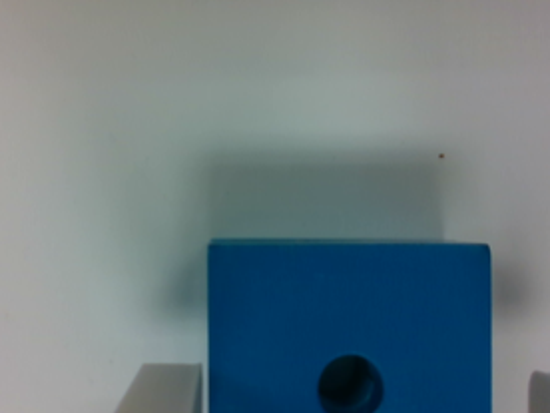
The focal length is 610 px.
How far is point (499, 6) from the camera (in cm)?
17.2
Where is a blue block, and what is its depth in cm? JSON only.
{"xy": [385, 322], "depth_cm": 14.2}
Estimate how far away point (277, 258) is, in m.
0.14
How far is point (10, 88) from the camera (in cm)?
16.9
